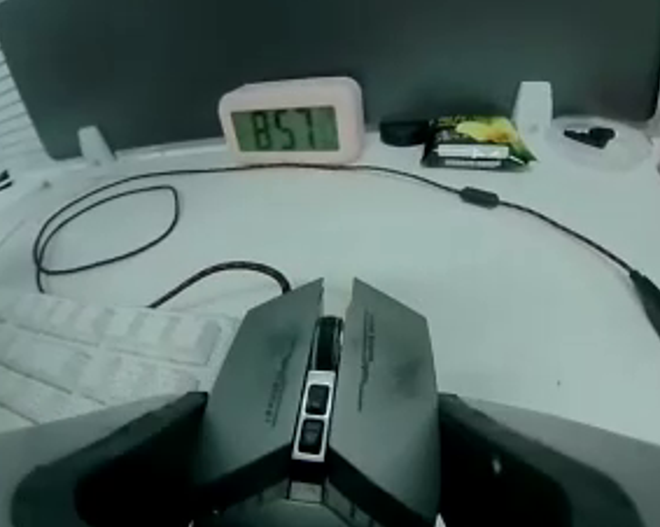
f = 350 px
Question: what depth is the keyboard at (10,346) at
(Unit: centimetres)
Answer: 14 centimetres

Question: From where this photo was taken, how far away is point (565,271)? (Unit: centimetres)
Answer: 19 centimetres

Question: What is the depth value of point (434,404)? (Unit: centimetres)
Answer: 10 centimetres

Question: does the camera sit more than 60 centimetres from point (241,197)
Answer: No

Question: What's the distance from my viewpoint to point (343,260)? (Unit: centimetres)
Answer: 23 centimetres

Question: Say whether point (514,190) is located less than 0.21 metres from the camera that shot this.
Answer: No

